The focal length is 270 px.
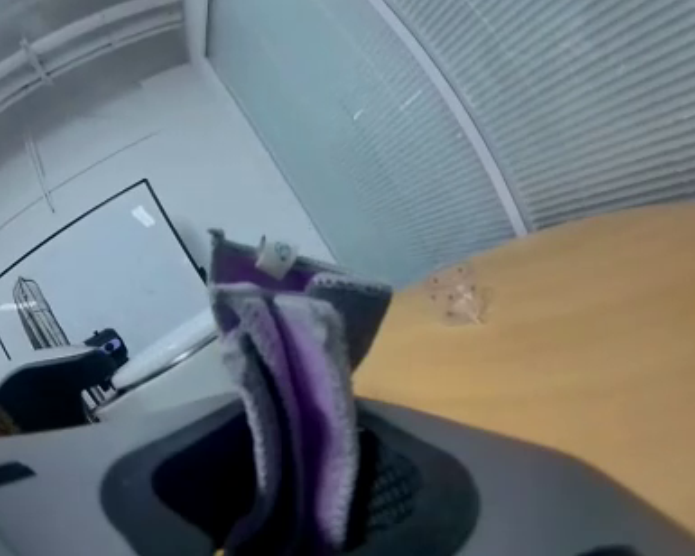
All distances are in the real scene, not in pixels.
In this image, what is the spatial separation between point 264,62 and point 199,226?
993mm

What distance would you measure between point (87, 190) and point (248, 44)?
4.399 feet

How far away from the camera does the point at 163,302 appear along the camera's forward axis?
46.47 inches

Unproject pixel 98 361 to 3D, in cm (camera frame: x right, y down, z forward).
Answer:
(-17.2, 6.5, 14.1)

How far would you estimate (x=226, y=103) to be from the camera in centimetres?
147.3

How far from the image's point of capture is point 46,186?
1.051 m

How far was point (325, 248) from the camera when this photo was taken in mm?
1668

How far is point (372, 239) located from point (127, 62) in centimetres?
226.3

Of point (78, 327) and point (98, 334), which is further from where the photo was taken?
point (78, 327)

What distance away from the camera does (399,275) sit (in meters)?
1.241

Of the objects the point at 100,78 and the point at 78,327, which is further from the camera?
the point at 100,78

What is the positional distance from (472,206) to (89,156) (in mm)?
2157

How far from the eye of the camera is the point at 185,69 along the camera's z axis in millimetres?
1448

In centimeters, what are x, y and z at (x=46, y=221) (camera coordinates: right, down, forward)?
(-187.5, -32.5, 105.9)

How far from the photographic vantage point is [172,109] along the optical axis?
1.415 meters

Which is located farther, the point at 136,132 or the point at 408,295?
the point at 136,132

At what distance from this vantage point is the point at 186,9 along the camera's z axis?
42.22 inches

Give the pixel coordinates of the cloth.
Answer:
[293,408]
